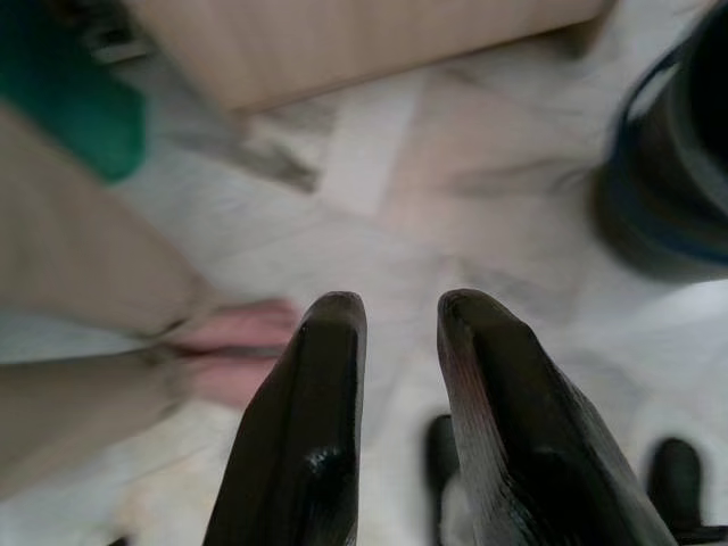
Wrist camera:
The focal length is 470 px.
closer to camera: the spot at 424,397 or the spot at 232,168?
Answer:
spot at 424,397
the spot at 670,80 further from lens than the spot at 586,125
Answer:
no
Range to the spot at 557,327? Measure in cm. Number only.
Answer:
68.0
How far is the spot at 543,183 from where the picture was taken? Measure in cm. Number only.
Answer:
76.4
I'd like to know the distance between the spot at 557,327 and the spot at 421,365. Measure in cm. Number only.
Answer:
20.6
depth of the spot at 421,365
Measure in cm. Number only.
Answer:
67.7
